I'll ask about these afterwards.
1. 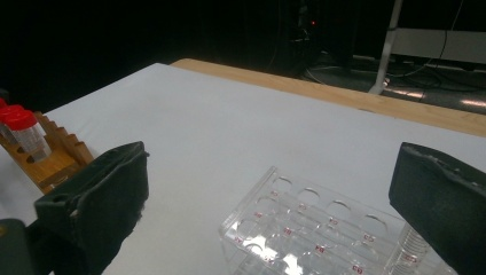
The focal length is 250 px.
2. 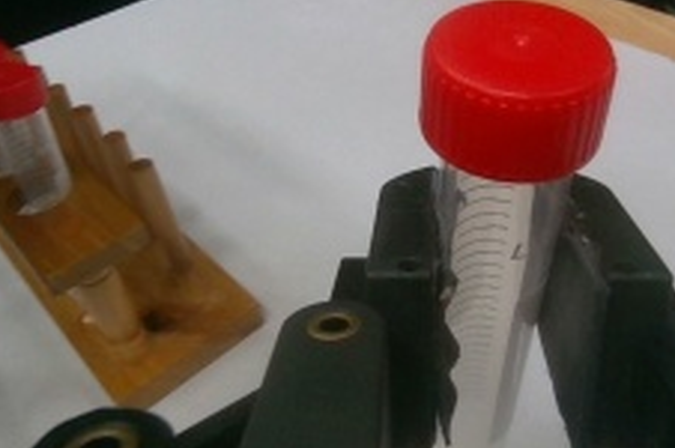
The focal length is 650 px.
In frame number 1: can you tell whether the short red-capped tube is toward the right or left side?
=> Left.
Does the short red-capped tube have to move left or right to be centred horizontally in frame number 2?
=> Right.
